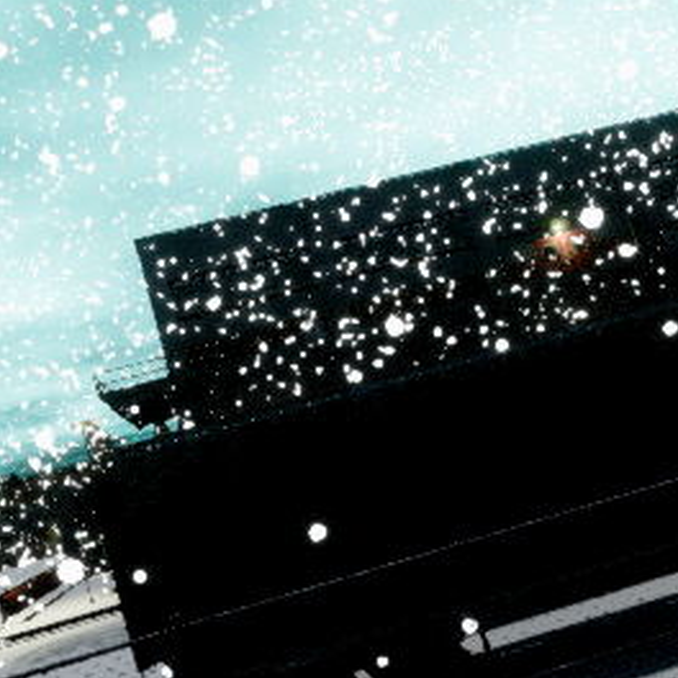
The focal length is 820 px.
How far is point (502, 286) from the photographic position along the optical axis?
134ft

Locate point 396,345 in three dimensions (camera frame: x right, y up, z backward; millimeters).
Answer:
(2637, -395, -39872)

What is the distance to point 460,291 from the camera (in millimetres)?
37265

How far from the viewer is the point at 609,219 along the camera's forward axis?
140 feet

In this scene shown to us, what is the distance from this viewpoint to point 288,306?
39.4 m

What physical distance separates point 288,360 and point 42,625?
57.2 feet

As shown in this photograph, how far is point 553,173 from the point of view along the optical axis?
140 ft

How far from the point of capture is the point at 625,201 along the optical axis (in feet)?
140

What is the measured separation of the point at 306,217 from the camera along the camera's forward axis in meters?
40.1

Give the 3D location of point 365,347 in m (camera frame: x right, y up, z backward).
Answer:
(1.15, -0.51, -39.64)

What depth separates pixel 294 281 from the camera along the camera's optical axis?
3979 centimetres

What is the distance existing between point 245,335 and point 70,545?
52.0 ft

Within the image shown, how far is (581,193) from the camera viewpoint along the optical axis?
4283cm

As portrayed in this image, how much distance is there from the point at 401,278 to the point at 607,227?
10912 mm

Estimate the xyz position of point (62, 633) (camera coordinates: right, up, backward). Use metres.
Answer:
(-8.42, -8.94, -23.97)
